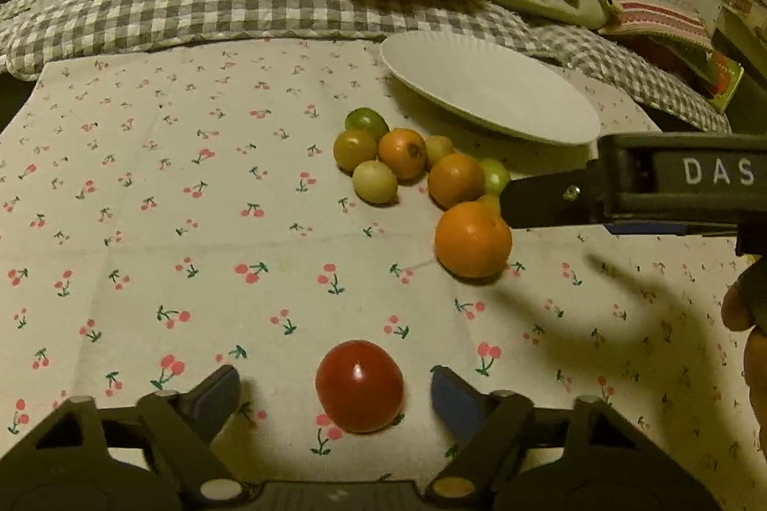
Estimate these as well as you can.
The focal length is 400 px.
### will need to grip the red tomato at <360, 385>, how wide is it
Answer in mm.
~31 mm

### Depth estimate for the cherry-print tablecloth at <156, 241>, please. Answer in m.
~0.202 m

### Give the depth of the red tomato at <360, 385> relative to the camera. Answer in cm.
~13.1 cm

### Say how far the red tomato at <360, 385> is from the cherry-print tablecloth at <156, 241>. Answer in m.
~0.140 m

